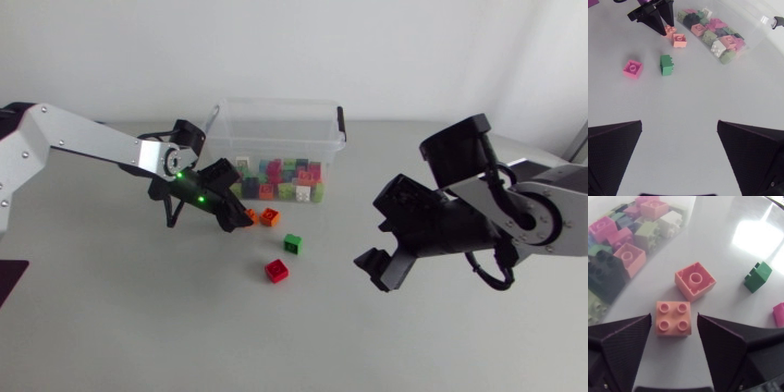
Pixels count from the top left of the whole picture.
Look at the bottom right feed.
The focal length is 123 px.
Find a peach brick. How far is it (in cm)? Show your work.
Pixel: (674, 317)
Endpoints: (654, 318), (690, 318)
Apparent size = 690 - 654 = 36 px
Physical size: about 3.0 cm
Distance from the camera = focal length * physical size / apparent size = 123 * 3.0 / 36 = 10.2 cm
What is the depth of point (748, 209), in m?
0.287
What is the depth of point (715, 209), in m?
0.250
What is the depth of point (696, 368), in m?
0.100
